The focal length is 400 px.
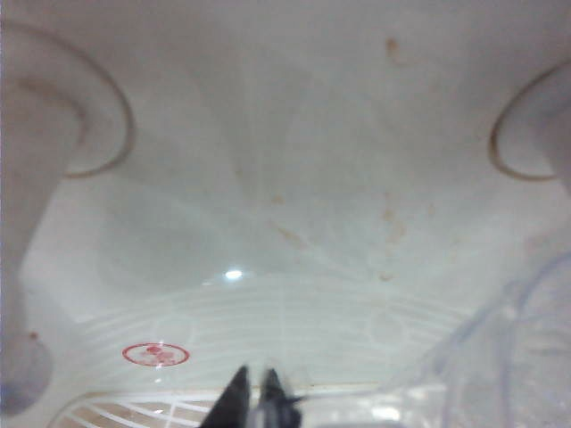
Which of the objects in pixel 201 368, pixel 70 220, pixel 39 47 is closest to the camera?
pixel 39 47

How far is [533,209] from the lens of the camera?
102 mm

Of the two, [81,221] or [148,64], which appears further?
[81,221]

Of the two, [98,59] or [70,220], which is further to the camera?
[70,220]

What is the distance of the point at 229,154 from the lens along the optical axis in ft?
0.27

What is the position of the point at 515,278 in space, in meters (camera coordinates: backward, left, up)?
(-0.129, -0.070, -0.020)

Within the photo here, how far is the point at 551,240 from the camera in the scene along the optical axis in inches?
4.46

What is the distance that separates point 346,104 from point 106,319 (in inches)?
4.18

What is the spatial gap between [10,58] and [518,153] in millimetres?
97

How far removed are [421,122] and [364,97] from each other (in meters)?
0.01

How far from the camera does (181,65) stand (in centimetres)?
6.8

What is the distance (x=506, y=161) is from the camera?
0.09 m

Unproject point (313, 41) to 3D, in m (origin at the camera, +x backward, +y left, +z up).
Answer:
(-0.066, -0.003, 0.028)

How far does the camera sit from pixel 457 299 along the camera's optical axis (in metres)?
0.14

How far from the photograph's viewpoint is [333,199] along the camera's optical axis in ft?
0.31

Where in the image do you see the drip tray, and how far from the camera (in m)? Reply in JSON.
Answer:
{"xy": [285, 325], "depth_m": 0.147}

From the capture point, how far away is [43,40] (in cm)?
6.4

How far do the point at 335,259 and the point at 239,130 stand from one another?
0.05 metres
